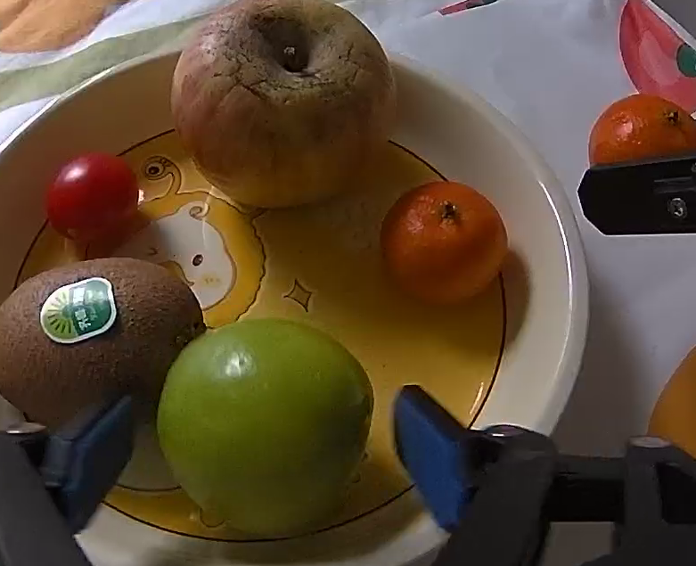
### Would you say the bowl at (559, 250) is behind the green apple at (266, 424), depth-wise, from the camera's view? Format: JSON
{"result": true}

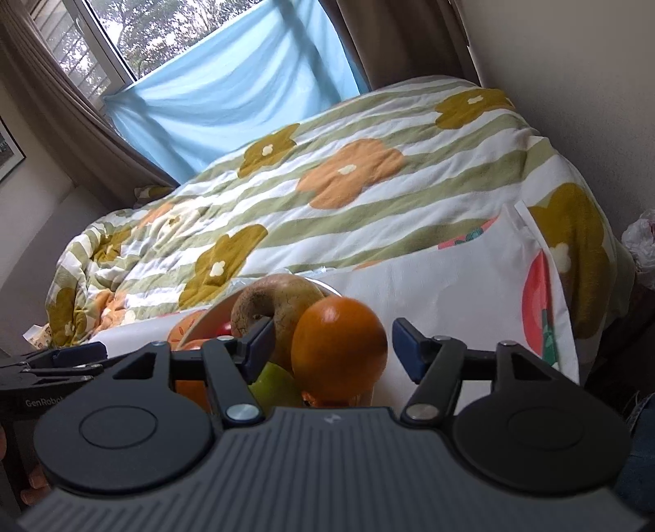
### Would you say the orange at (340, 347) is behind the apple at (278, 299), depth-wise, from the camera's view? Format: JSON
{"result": false}

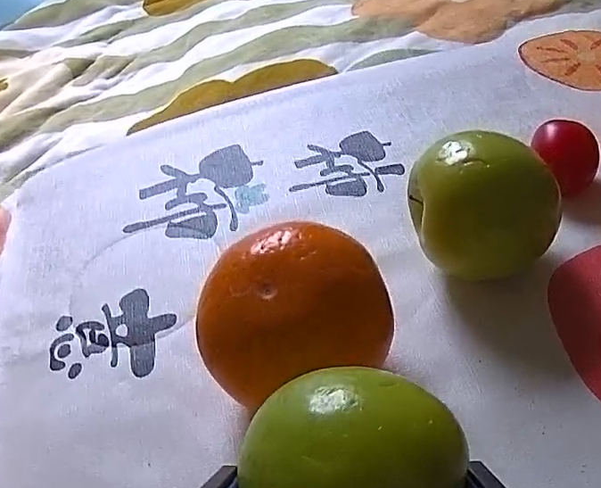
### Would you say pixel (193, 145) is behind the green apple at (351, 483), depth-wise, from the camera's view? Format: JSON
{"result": true}

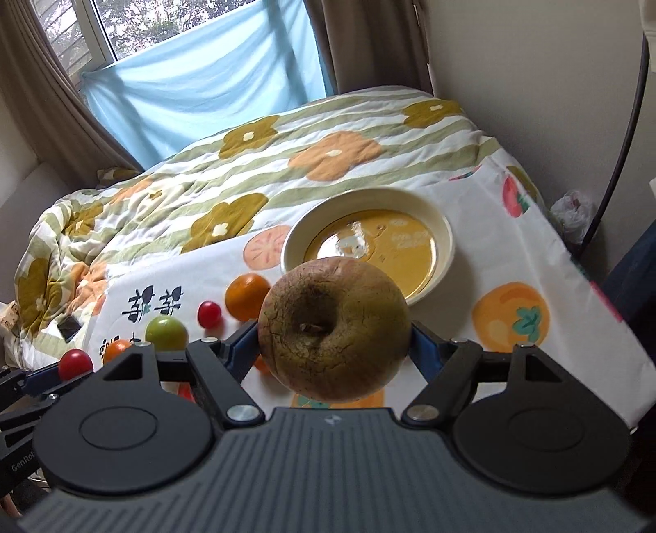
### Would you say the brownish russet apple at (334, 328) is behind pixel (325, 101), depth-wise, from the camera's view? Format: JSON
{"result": false}

